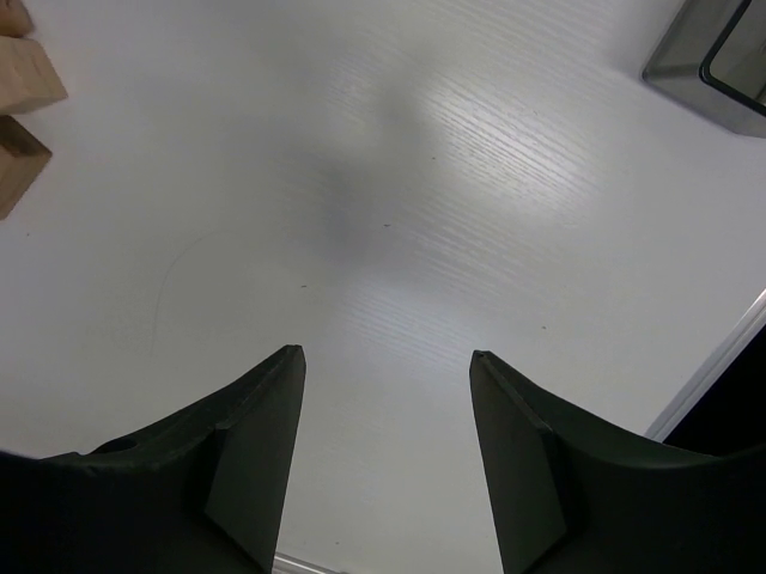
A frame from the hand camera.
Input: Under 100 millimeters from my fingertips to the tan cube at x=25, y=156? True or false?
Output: false
